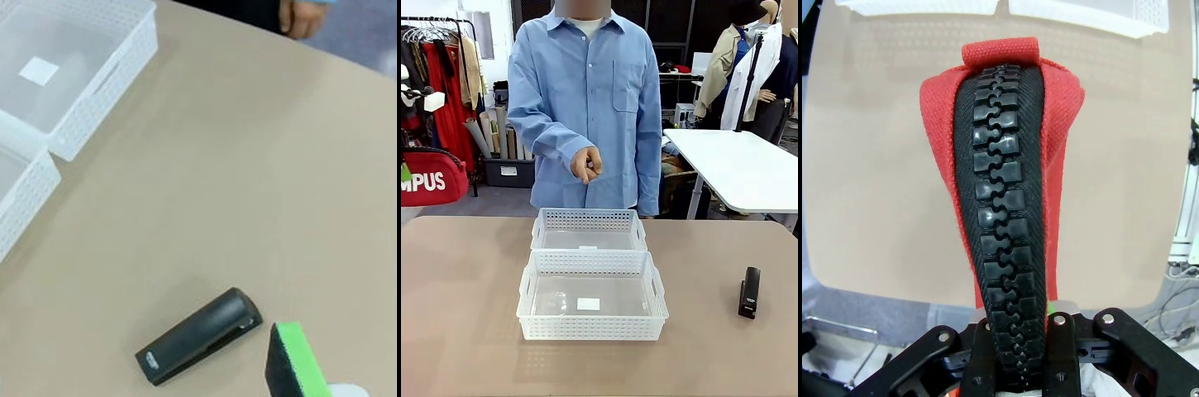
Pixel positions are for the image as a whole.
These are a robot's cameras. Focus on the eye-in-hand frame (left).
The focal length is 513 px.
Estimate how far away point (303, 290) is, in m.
0.466
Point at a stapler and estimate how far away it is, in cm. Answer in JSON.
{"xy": [198, 335], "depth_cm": 42.4}
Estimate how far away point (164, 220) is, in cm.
53.6
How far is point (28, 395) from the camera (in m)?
0.489
